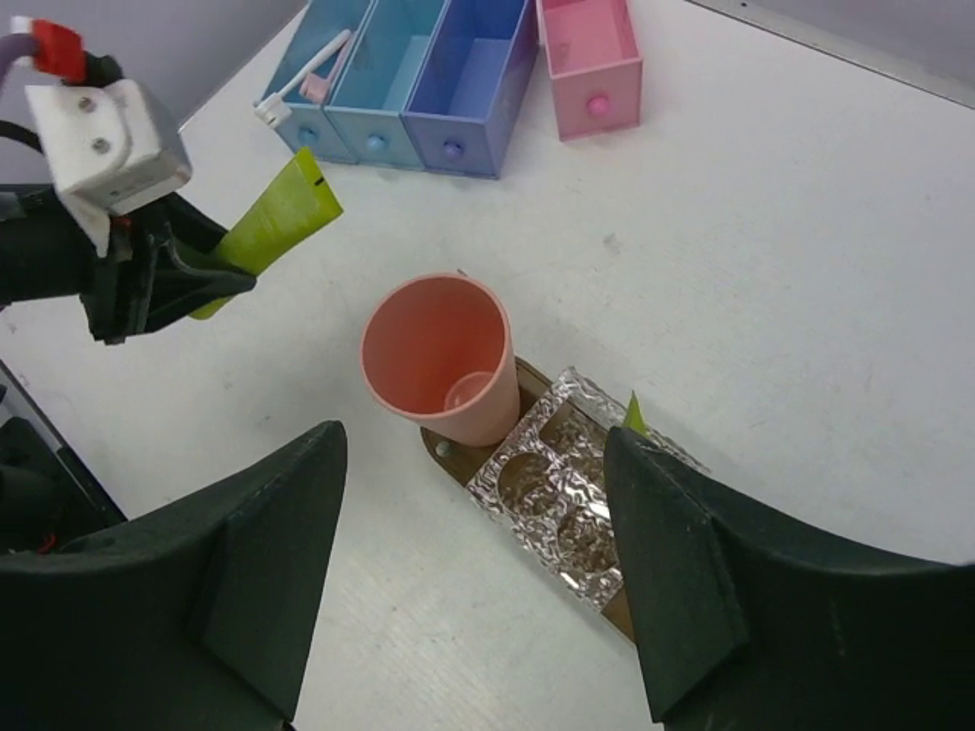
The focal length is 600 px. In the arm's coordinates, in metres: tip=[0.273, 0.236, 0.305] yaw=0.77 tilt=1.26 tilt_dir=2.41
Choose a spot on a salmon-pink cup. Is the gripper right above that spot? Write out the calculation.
Salmon-pink cup: pixel (437, 354)
Spot straight below the gripper: (555, 531)
Error right in the image ~ -0.080 m
Error up in the image ~ 0.125 m
Image right, in the arm's axes = (cos(yaw), sin(yaw)) = (cos(0.77), sin(0.77)) = (0.718, 0.696)
Image up, in the arm's axes = (-sin(yaw), cos(yaw)) = (-0.696, 0.718)
Move = error right * image right + error up * image up = -0.080 * (0.718, 0.696) + 0.125 * (-0.696, 0.718) = (-0.144, 0.034) m
Goal = tip + move = (0.273, 0.236) + (-0.144, 0.034) = (0.129, 0.270) m
Length of the move = sqrt((-0.144)**2 + 0.034**2) = 0.148 m
Lined up (within 0.02 m)? 0.148 >= 0.02, so no
